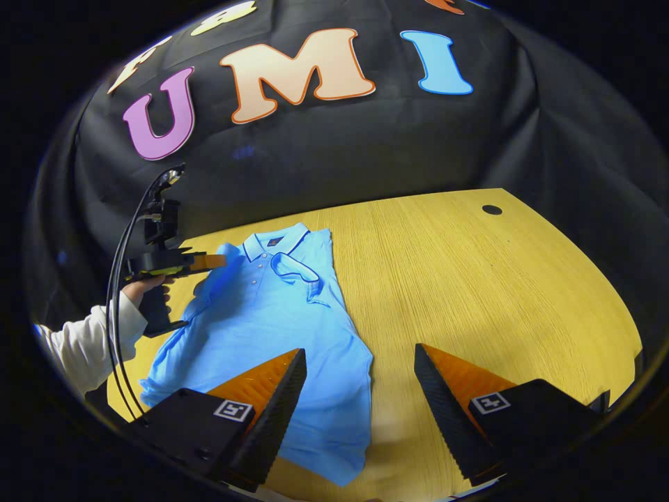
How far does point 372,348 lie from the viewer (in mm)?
247

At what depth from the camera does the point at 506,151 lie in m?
0.469

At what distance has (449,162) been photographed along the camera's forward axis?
52.0cm

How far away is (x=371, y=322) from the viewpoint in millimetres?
281

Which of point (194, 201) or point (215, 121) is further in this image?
point (194, 201)

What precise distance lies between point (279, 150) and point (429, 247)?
0.446 meters

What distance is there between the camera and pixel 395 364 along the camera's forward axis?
222 mm

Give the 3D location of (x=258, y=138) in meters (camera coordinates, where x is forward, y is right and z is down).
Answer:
(0.483, -0.201, -0.325)

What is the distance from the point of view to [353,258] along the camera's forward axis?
40.5cm

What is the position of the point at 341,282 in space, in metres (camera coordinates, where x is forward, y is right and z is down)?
(0.358, 0.010, 0.058)

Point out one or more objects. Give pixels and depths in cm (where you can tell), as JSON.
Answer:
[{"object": "shirt", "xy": [272, 328], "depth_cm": 30.8}, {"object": "cable", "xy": [115, 279]}, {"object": "white sleeve", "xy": [88, 341]}, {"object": "table", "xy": [481, 293], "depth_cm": 26.5}]

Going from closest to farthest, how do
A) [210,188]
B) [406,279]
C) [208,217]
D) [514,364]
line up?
[514,364], [406,279], [210,188], [208,217]

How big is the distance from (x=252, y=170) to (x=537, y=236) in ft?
2.325

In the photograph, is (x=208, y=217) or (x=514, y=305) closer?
(x=514, y=305)

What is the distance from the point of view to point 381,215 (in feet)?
1.694

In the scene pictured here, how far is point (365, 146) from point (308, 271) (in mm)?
385

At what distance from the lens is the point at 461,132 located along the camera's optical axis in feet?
1.503

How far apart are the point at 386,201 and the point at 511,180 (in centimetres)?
44.0
